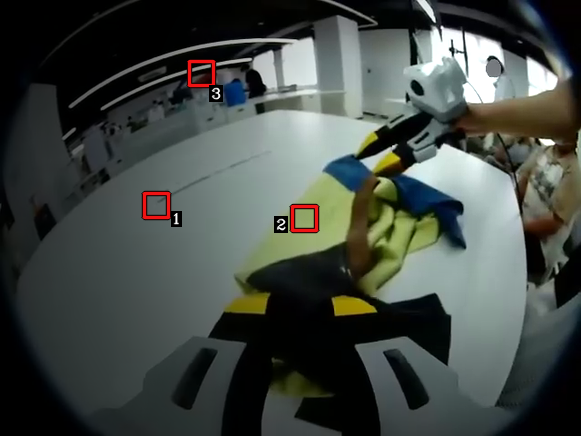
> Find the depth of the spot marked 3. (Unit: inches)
171in
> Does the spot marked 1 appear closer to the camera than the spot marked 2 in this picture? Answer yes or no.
No
